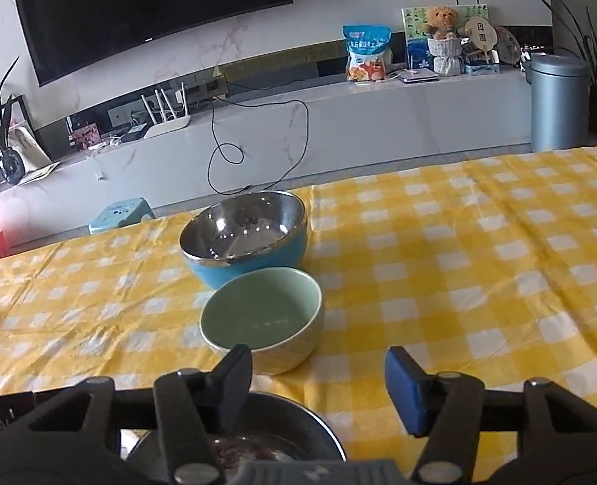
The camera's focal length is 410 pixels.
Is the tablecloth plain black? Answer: No, the tablecloth is yellow and white checked.
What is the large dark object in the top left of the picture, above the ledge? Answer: It is a television screen.
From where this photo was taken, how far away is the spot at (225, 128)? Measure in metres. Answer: I'd estimate 1.53 m.
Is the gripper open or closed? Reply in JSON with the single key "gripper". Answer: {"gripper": "open"}
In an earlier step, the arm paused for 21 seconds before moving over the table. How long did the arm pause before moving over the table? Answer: The arm paused for 21 seconds.
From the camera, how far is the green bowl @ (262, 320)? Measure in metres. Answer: Depth: 0.35 m.
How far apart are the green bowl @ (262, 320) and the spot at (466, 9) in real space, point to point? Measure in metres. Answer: Approximately 1.70 m.
